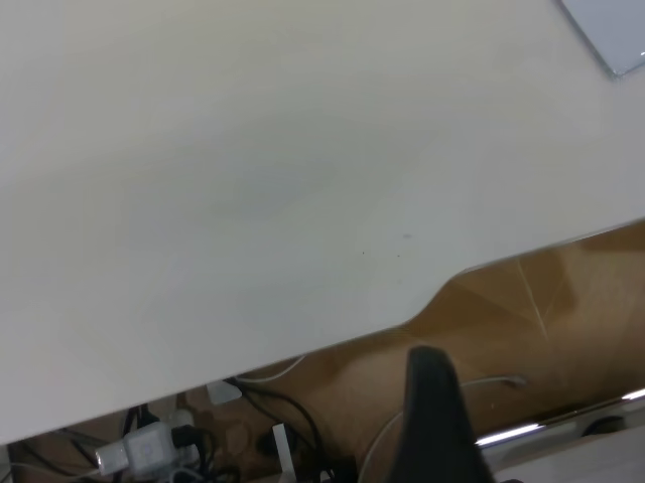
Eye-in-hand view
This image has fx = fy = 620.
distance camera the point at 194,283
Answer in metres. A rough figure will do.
0.41
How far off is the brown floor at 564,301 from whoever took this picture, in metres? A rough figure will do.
1.22
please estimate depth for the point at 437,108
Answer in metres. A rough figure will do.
0.45
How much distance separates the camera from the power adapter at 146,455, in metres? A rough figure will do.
1.19
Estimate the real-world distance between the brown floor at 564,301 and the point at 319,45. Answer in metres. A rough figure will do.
0.92
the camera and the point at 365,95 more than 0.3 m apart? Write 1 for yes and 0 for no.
1
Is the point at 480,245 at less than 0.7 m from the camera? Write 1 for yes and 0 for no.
1
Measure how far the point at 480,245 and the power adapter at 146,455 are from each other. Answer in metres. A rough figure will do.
0.97
